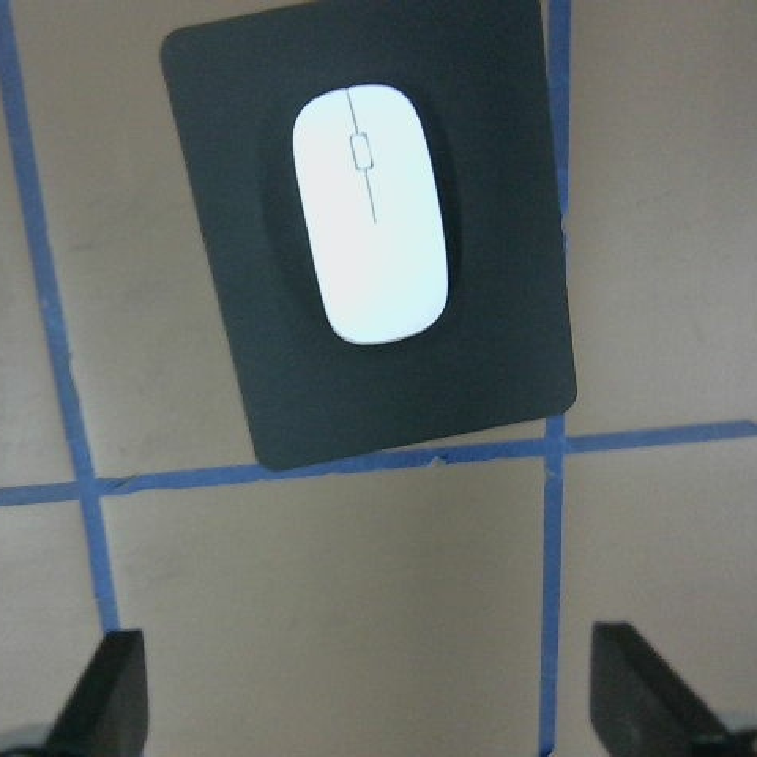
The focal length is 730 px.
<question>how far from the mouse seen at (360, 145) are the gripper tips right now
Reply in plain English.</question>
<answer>24.8 centimetres away.</answer>
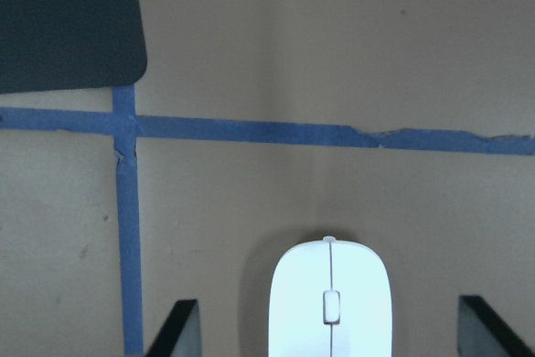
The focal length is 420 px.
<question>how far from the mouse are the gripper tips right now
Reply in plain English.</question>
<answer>3.1 centimetres away.</answer>
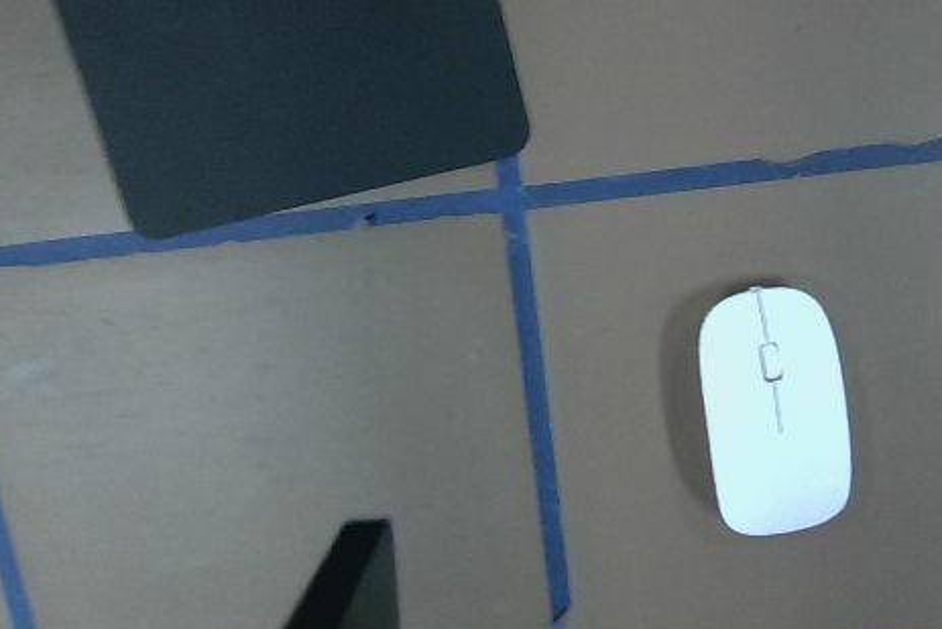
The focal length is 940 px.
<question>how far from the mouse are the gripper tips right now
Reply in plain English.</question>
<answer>22.7 centimetres away.</answer>
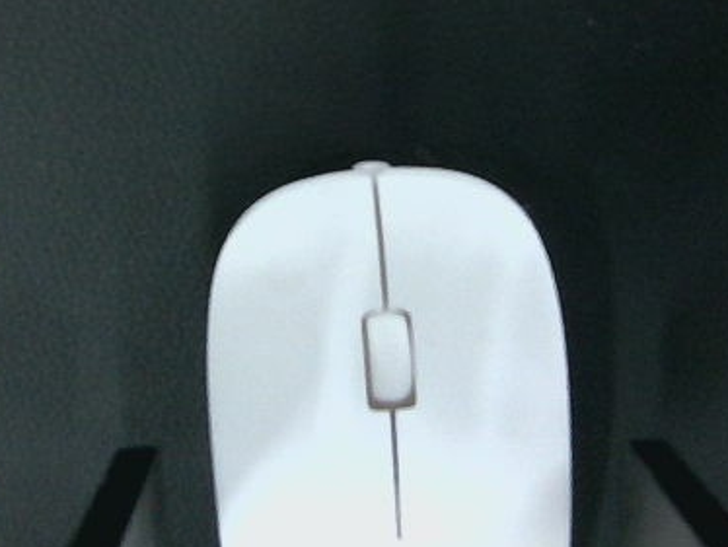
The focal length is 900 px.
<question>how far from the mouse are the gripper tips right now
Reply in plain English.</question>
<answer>3.4 centimetres away.</answer>
